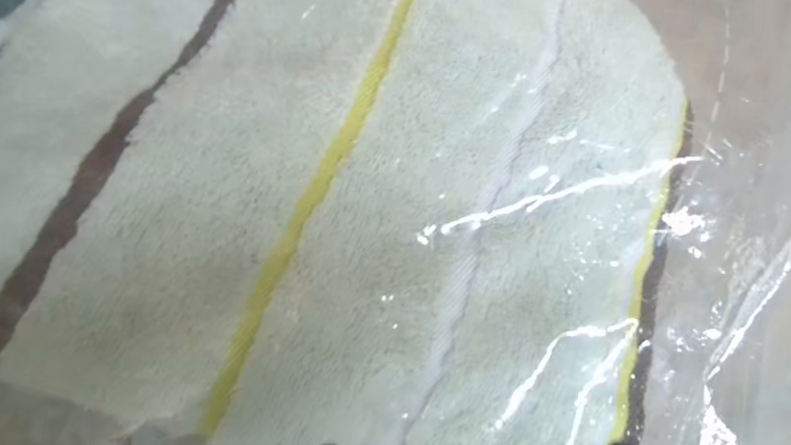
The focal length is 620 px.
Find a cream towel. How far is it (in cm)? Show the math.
Location: (352, 254)
Edges: (14, 37), (641, 289)
Span in pixels = √((641 - 14)² + (289 - 37)²) = 676 px
Physical span ≈ 19.2 cm
Depth = focal length · physical span / span in pixels = 620 · 19.2 / 676 = 17.6 cm
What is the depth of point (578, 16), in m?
0.207
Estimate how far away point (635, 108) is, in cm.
20.9
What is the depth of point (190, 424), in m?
0.146
